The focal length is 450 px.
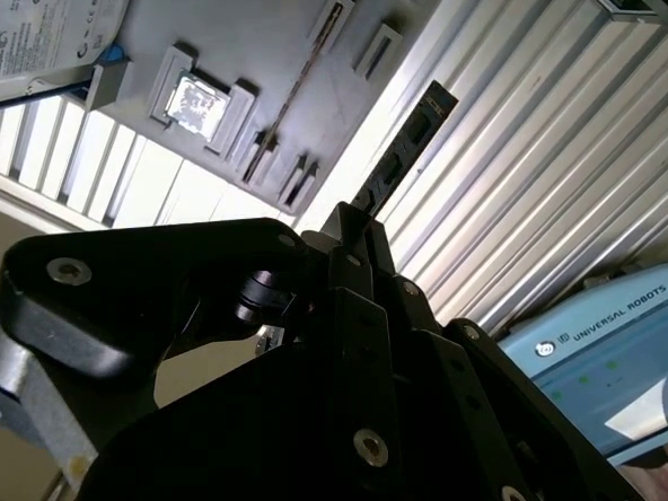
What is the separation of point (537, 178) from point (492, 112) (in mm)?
67

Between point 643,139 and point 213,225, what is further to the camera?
point 643,139

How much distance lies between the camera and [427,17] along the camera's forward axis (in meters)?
0.294

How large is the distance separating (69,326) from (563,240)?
38.9cm

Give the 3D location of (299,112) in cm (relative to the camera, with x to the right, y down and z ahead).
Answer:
(-2.5, -10.1, 32.4)

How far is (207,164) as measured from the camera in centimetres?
34.4

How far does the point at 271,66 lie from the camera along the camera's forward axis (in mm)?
309

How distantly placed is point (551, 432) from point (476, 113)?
0.281 meters

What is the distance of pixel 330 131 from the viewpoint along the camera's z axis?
331mm

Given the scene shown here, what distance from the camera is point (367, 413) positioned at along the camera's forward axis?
6.8cm

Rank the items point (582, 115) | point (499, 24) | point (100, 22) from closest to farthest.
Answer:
point (100, 22), point (499, 24), point (582, 115)

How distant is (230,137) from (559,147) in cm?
24.6

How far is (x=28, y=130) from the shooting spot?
0.342 m

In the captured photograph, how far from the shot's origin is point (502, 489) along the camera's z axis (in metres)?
0.063

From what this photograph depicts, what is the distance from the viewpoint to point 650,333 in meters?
0.376

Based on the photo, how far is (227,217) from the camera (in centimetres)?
37.4

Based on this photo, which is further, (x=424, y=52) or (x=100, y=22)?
(x=424, y=52)

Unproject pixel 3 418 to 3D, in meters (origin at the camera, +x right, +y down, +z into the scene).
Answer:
(-0.058, 0.030, 0.078)

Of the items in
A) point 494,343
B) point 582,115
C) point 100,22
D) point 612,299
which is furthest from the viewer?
point 612,299

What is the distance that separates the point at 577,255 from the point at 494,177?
10.8 centimetres

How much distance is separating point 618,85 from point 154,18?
0.324m

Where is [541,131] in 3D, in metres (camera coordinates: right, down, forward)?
(0.154, -0.089, 0.331)
